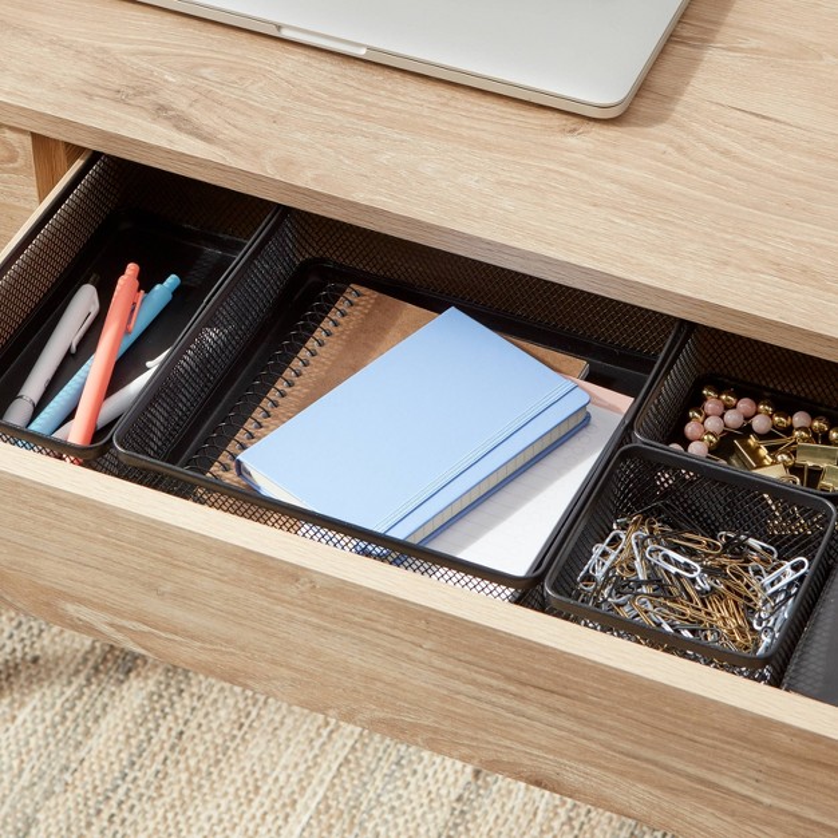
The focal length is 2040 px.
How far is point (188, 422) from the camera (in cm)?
132.8
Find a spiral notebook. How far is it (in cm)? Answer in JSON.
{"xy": [370, 340], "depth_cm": 137.4}
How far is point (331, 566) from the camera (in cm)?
114.5
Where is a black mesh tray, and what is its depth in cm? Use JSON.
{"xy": [300, 307], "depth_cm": 141.0}
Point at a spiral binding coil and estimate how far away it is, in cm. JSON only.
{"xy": [273, 383], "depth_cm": 135.7}
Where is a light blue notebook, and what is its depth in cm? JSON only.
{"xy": [418, 431], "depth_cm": 128.5}
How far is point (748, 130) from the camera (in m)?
1.27
